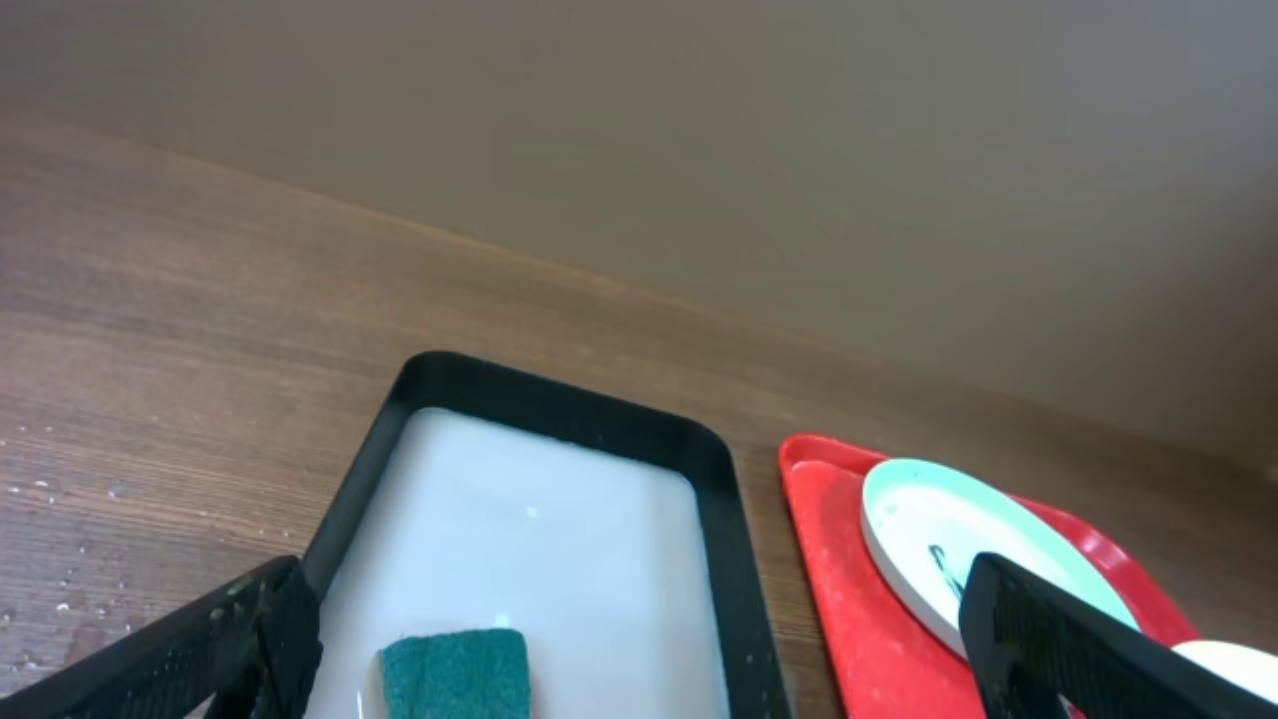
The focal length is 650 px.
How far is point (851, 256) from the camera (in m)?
0.631
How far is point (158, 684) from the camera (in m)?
0.066
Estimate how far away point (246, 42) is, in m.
0.488
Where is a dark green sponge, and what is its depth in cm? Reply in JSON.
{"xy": [454, 676], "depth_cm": 21.2}
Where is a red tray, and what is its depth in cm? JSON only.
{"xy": [903, 676], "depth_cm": 32.5}
